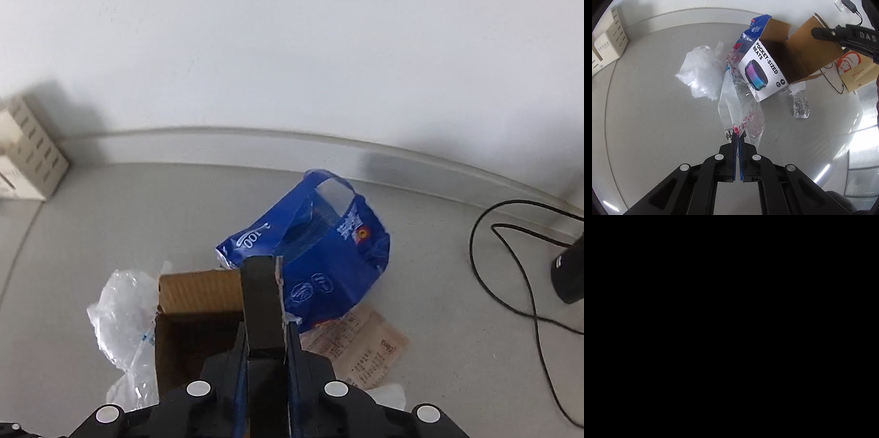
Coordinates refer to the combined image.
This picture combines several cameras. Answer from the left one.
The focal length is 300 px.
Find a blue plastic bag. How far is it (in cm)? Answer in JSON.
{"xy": [311, 246], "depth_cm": 19.8}
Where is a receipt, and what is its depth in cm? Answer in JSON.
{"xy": [360, 348], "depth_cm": 23.2}
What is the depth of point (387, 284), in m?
0.263
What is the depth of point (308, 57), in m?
0.206
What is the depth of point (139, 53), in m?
0.214
